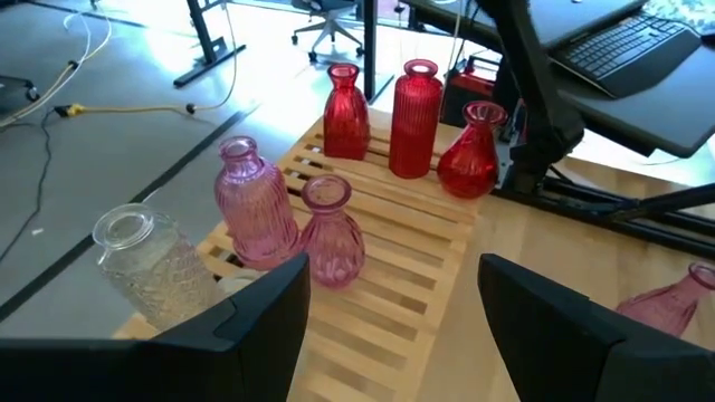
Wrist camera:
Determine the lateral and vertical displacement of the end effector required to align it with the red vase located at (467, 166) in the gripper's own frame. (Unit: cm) 10.6 cm right, 4.2 cm down.
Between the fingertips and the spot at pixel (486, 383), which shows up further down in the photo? The spot at pixel (486, 383).
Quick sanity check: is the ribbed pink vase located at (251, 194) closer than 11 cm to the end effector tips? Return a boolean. False
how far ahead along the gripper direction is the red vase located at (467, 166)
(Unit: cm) 29.3 cm.
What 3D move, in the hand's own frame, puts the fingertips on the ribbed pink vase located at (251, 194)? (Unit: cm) 10.0 cm left, 3.8 cm down, 18.4 cm forward.
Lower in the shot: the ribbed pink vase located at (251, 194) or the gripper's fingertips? The gripper's fingertips.
